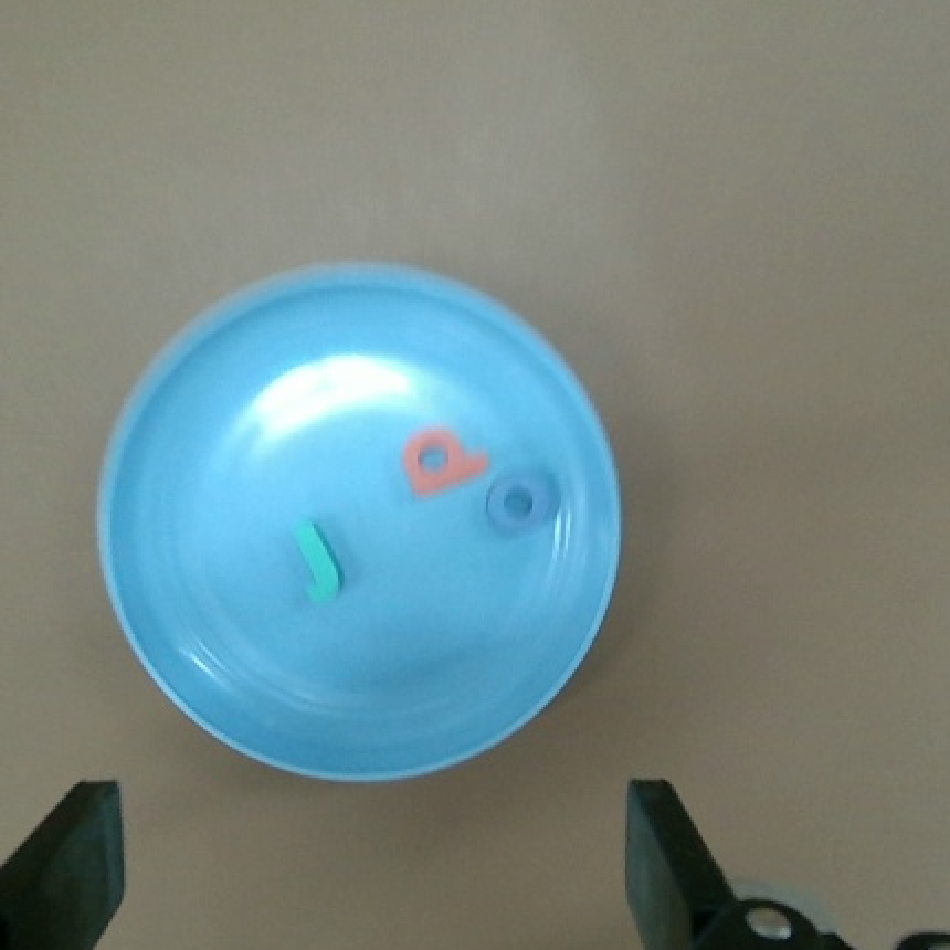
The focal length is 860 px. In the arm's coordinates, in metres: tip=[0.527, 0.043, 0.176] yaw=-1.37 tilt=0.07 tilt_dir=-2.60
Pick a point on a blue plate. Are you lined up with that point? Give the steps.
Blue plate: at (363, 498)
Going straight down, the gripper lands at: (395, 560)
Gap right in the image ≈ -0.012 m
Gap up in the image ≈ 0.025 m
Image right, in the arm's axes = (cos(yaw), sin(yaw)) = (cos(-1.37), sin(-1.37)) = (0.199, -0.980)
Image up, in the arm's axes = (-sin(yaw), cos(yaw)) = (0.980, 0.199)
Move = gap right × image right + gap up × image up = -0.012 × (0.199, -0.980) + 0.025 × (0.980, 0.199) = (0.022, 0.017) m
Goal = tip + move = (0.527, 0.043) + (0.022, 0.017) = (0.549, 0.060) m
Distance to move = √(0.022² + 0.017²) = 0.028 m
Lined up (within 0.02 m)? 0.028 ≥ 0.02, so no
